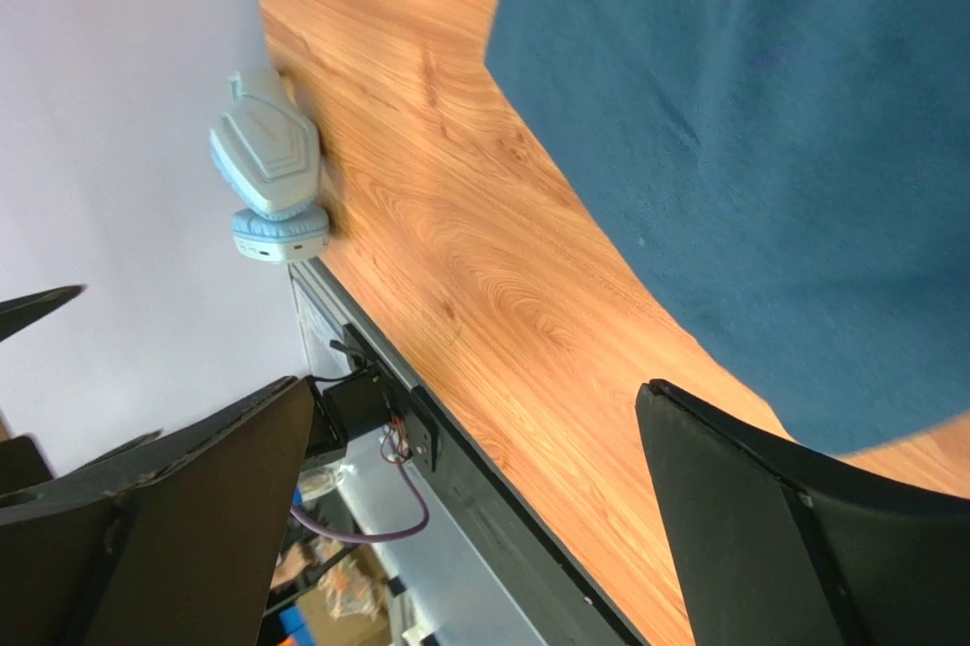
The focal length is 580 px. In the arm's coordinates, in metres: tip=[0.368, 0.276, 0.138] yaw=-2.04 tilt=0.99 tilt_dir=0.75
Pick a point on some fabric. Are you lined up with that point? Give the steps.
Fabric: pixel (801, 144)
Spot straight below the gripper: (734, 266)
Error right in the picture ≈ 0.013 m
Error up in the picture ≈ 0.047 m
Picture right, in the arm's axes = (cos(yaw), sin(yaw)) = (cos(-2.04), sin(-2.04)) = (-0.452, -0.892)
Picture up, in the arm's axes = (-sin(yaw), cos(yaw)) = (0.892, -0.452)
Move = error right × picture right + error up × picture up = 0.013 × (-0.452, -0.892) + 0.047 × (0.892, -0.452) = (0.036, -0.033) m
New position = tip + move = (0.368, 0.276) + (0.036, -0.033) = (0.404, 0.243) m
Distance to move = √(0.036² + (-0.033)²) = 0.049 m
Lined up (within 0.02 m)? 0.049 ≥ 0.02, so no
